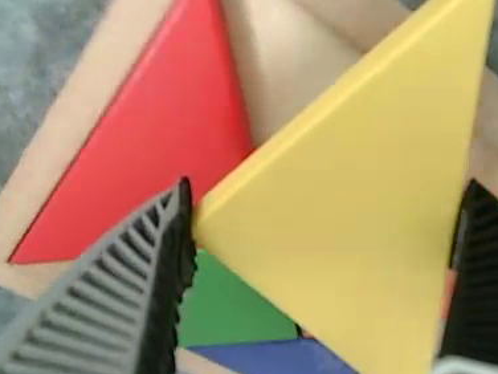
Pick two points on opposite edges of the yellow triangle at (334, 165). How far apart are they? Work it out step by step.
Actual span ~ 3.7 cm
Opposite edges: (254, 152), (460, 188)
Span in pixels = sqrt((460 - 254)**2 + (188 - 152)**2) = 209 px
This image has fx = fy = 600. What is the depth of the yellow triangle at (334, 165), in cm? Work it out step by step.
Distance from the camera = focal length * actual span / span in pixels = 600 * 3.7 / 209 = 10.6 cm
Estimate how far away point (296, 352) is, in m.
0.168
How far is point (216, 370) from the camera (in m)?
0.177
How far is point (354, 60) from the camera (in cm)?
12.8
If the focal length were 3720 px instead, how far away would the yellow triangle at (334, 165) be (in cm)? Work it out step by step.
Distance from the camera = focal length * actual span / span in pixels = 3720 * 3.7 / 209 = 65.9 cm
